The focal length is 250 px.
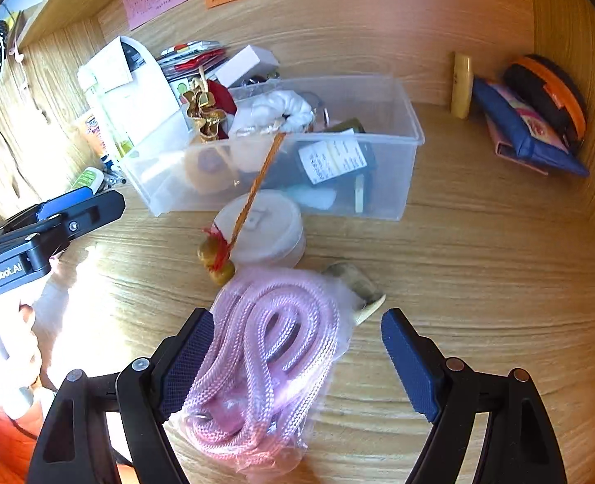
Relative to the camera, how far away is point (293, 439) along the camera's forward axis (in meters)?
0.099

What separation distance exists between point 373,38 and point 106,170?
1.736 feet

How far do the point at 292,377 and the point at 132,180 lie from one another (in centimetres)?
23.0

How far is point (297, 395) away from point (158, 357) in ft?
0.230

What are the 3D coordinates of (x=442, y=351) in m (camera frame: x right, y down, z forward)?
(0.084, 0.062, 0.120)

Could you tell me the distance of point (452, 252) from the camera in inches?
6.34

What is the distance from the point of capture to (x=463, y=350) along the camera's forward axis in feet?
0.383

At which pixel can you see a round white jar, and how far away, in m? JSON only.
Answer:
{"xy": [271, 228], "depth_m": 0.166}

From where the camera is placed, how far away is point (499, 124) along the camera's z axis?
0.203m

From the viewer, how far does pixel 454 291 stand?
0.142 m

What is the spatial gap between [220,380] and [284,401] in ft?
0.111

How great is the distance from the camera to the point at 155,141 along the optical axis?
23.1 cm

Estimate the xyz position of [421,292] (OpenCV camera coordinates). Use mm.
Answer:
(79, 32, 147)

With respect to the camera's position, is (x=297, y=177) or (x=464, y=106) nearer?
(x=297, y=177)

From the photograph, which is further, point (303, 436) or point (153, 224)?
point (153, 224)

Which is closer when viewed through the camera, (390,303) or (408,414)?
(408,414)

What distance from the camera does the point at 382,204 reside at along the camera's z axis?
0.590 feet

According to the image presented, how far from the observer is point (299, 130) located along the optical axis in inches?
6.79
